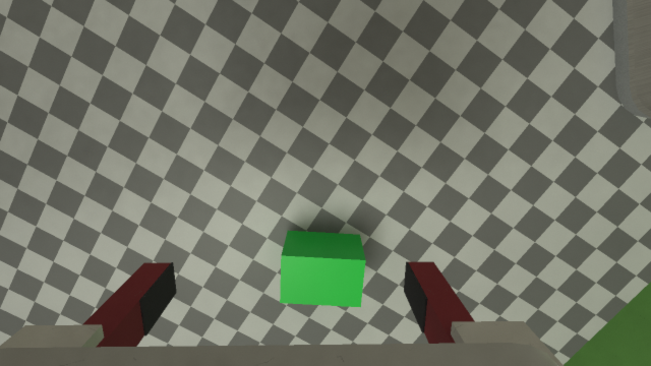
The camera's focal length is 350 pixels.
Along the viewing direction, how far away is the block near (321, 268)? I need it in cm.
Estimated at 22.1 centimetres.
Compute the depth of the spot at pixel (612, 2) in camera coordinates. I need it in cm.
Maybe 21.1 centimetres.
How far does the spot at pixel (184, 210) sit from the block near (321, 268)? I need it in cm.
11.0 centimetres
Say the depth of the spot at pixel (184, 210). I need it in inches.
Somewhere near 9.9 inches.
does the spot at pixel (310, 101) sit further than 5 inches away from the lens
yes
